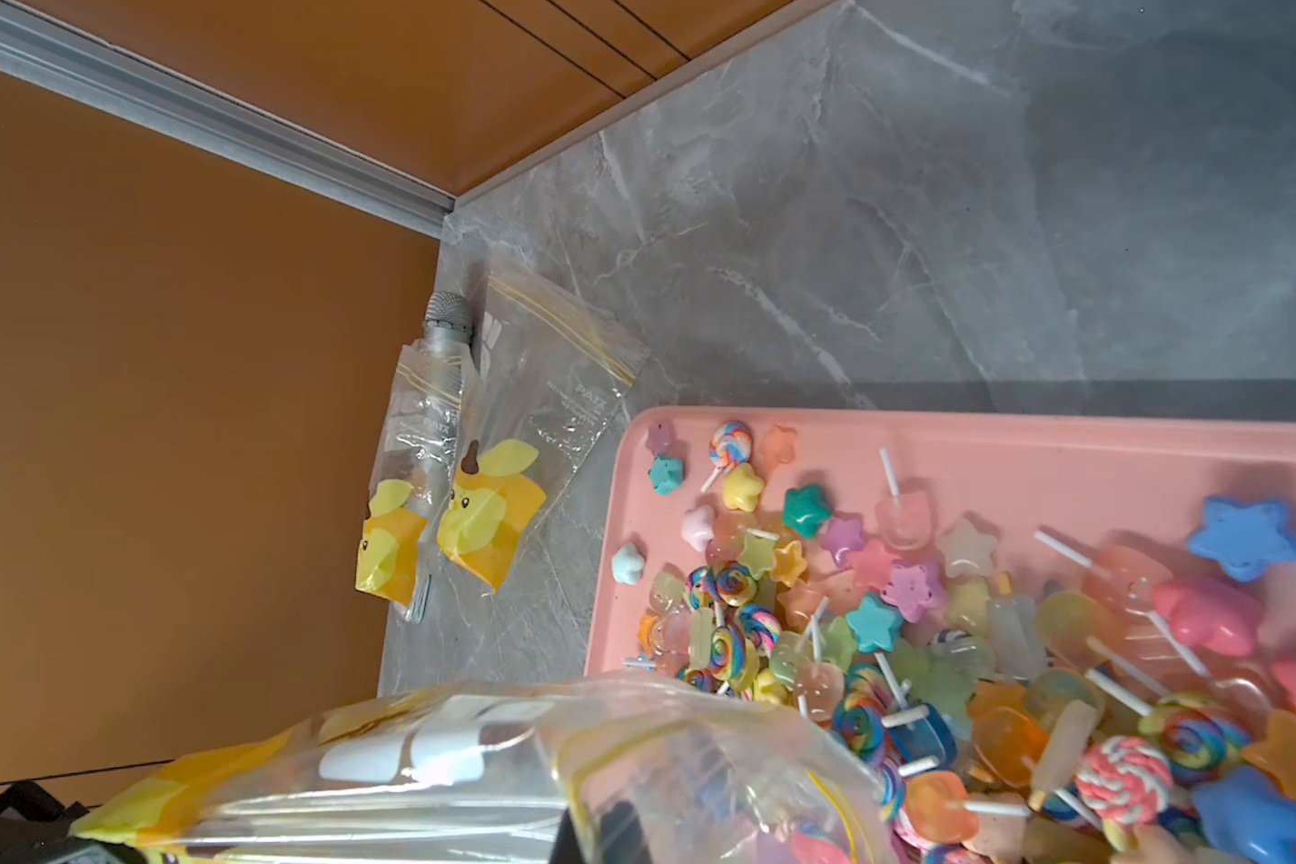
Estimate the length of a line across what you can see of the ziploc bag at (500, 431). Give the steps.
True size ≈ 19.5 cm
Edges: (437, 539), (578, 300)
Apparent size = √((578 - 437)² + (539 - 300)²) = 277 px
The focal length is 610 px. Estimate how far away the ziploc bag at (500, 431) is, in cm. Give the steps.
Depth = focal length · true size / apparent size = 610 · 19.5 / 277 = 42.9 cm
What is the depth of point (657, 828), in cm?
9.4
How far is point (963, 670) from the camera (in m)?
0.227
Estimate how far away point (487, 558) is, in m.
0.456
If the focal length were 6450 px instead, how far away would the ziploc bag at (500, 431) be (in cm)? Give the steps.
Depth = focal length · true size / apparent size = 6450 · 19.5 / 277 = 454.1 cm
